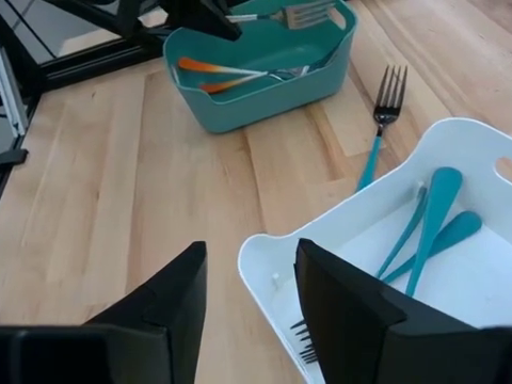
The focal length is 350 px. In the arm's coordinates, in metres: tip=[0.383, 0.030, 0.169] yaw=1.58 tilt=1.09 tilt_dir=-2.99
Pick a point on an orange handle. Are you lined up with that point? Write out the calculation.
Orange handle: pixel (208, 65)
Spot straight below the gripper: (304, 380)
Offset right in the picture ≈ -0.064 m
Offset up in the picture ≈ 0.361 m
Picture right, in the arm's axes = (cos(yaw), sin(yaw)) = (cos(1.58), sin(1.58)) = (-0.009, 1.000)
Picture up, in the arm's axes = (-sin(yaw), cos(yaw)) = (-1.000, -0.009)
Move = offset right * picture right + offset up * picture up = -0.064 * (-0.009, 1.000) + 0.361 * (-1.000, -0.009) = (-0.360, -0.067) m
New position = tip + move = (0.383, 0.030) + (-0.360, -0.067) = (0.023, -0.037) m
Distance to move = sqrt((-0.360)^2 + (-0.067)^2) = 0.366 m
Lined up (within 0.02 m)? 0.366 >= 0.02, so no
